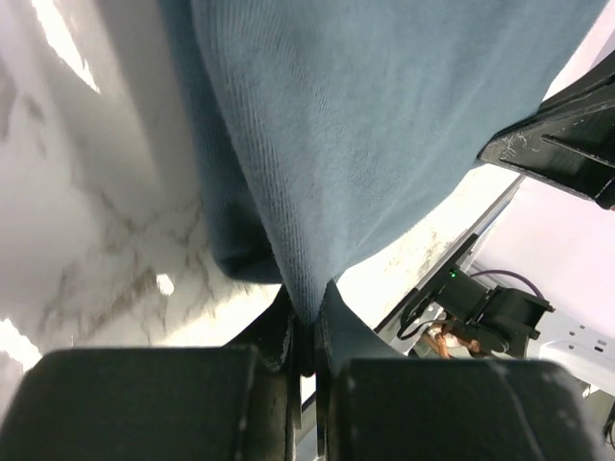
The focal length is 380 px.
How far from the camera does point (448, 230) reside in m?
0.420

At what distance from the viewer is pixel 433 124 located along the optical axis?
145 mm

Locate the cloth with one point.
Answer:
(365, 126)

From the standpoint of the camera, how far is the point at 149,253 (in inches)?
3.73

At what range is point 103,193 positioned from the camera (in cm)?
7.5

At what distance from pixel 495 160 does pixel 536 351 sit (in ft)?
1.128

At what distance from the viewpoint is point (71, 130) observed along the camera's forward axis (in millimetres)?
64

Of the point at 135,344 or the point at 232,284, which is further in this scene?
the point at 232,284

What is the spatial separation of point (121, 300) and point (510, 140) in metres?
0.221

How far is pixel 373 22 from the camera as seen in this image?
90 millimetres

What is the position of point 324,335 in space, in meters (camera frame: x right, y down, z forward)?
(0.003, 0.023, 0.084)

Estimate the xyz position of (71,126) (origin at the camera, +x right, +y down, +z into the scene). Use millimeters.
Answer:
(-41, -18, 63)

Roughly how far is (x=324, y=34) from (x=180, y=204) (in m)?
0.052

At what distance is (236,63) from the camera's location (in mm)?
71

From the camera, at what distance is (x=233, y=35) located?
68 millimetres

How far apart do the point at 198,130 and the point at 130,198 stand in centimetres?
2.1

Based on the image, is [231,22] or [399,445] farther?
[231,22]

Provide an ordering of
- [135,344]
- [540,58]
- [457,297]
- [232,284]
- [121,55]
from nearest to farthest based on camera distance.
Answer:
[121,55], [135,344], [232,284], [540,58], [457,297]
